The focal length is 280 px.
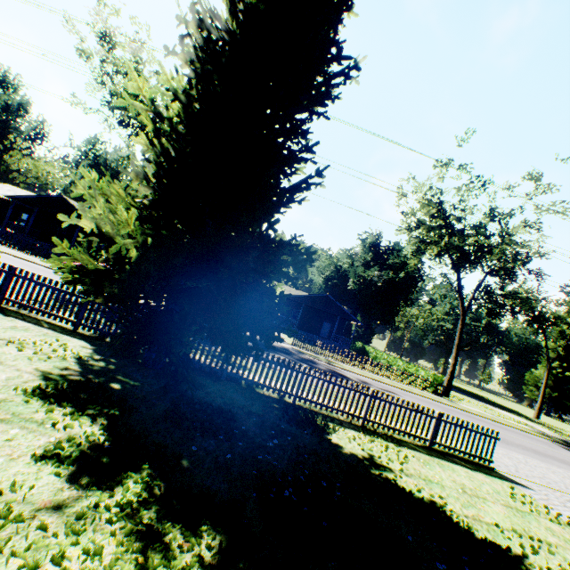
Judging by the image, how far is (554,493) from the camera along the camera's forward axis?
31.9 feet

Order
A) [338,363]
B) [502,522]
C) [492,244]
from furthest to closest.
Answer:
1. [492,244]
2. [338,363]
3. [502,522]

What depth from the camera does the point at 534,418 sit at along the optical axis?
42188 millimetres

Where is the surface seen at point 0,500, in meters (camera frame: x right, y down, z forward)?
(-2.91, 2.21, 2.92)

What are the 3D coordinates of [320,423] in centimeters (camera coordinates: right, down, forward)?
(105, 413, 850)

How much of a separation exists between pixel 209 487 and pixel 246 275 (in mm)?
4527

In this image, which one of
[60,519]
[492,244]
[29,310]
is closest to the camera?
[60,519]

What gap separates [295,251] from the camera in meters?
9.20

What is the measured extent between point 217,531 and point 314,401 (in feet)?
21.4

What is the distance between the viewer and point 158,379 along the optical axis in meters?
7.59

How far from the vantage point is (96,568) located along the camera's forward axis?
2.61 m

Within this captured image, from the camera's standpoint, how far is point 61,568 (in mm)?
2525

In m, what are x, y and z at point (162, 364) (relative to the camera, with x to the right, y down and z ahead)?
(-3.63, 2.36, 8.45)

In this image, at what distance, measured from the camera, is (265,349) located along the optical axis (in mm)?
18656

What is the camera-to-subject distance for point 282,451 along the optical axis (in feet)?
19.9

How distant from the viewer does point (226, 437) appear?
584 cm

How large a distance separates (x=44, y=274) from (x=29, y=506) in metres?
19.3

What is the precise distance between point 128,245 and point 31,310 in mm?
6403

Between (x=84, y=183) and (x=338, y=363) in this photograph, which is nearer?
(x=84, y=183)

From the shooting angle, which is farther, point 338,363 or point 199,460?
point 338,363

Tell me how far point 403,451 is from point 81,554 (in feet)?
27.9

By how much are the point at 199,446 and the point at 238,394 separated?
136 inches
